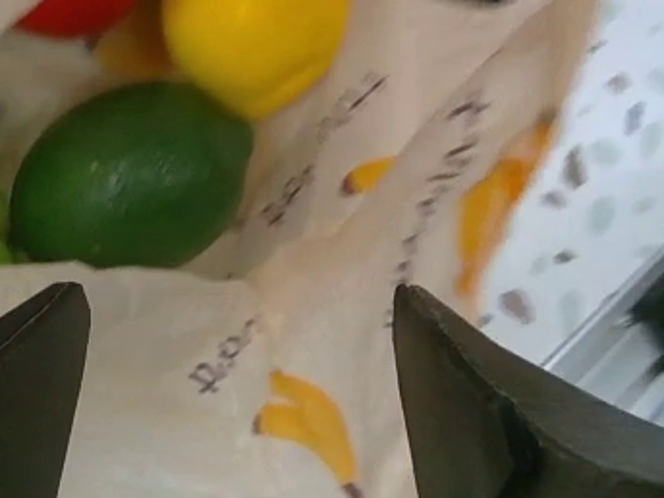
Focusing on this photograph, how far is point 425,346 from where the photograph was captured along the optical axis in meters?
0.124

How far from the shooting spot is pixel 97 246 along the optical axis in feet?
0.782

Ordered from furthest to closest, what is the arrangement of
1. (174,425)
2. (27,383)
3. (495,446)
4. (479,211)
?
(174,425)
(479,211)
(27,383)
(495,446)

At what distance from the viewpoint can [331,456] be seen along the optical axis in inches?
9.60

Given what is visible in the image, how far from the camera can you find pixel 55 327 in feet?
0.408

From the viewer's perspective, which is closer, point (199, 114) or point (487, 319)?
point (199, 114)

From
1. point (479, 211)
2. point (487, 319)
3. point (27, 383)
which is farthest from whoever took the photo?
point (487, 319)

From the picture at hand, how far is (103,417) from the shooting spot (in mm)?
219

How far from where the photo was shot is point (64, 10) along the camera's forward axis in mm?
234

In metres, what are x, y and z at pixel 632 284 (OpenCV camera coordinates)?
(0.149, 0.017, 0.390)

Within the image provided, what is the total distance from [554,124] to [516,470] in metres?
0.119

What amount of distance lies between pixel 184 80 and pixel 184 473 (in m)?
0.145

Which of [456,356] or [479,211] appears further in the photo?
[479,211]

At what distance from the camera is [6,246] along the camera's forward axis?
24.5 cm

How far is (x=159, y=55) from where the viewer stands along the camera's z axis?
0.291m

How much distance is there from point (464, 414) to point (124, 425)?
0.146 metres

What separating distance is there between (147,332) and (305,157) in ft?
0.380

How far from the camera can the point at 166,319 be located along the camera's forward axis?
0.740ft

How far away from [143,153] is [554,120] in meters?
0.127

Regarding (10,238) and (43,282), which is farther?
(10,238)

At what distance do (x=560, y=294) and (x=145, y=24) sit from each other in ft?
0.758

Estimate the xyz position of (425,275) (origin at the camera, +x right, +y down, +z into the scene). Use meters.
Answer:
(0.026, 0.007, 0.218)

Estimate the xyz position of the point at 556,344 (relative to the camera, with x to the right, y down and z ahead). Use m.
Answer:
(0.107, 0.045, 0.374)
